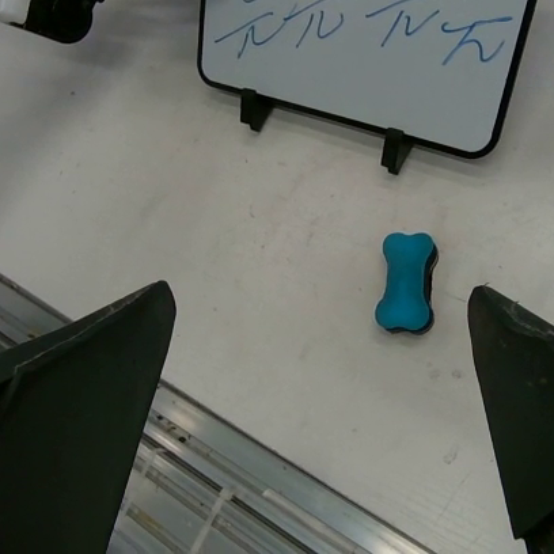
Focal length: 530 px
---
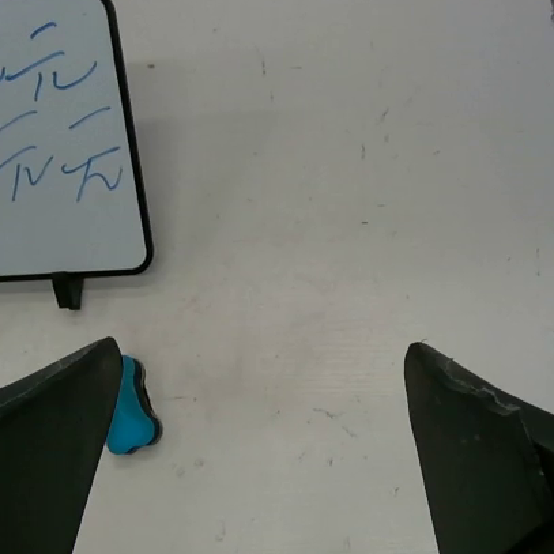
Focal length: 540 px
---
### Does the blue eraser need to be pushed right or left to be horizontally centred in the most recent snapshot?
right

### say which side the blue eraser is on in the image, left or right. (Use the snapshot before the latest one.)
right

